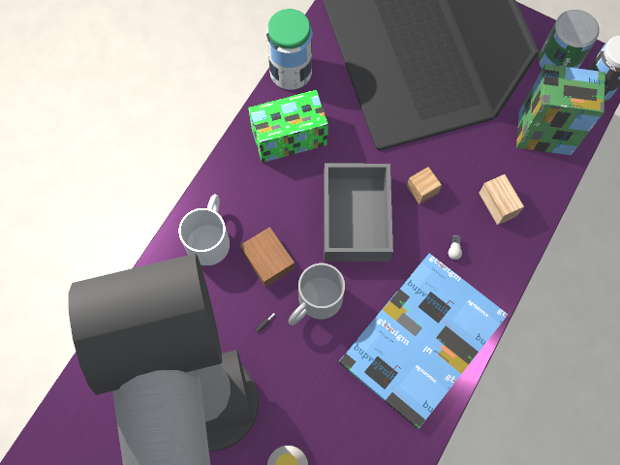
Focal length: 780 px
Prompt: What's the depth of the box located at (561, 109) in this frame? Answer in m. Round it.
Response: about 1.2 metres

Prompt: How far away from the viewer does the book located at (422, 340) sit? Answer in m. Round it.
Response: about 1.2 metres

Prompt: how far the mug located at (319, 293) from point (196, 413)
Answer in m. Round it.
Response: about 0.6 metres

